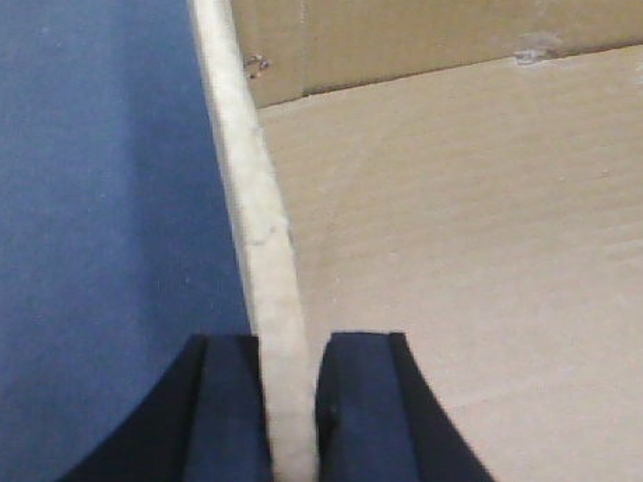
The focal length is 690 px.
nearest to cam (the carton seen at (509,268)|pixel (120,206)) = carton seen at (509,268)
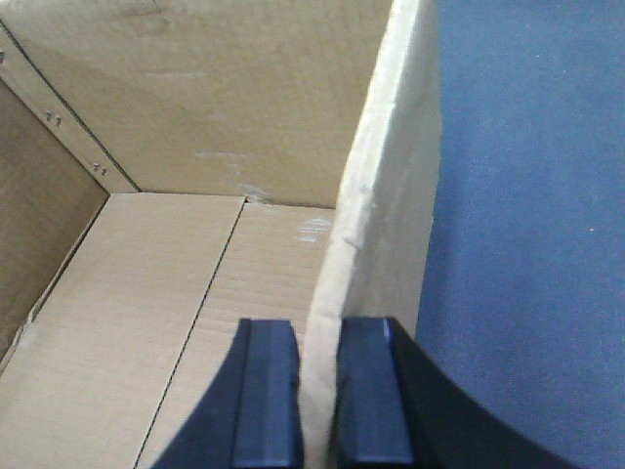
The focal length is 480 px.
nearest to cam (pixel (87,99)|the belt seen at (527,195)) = pixel (87,99)
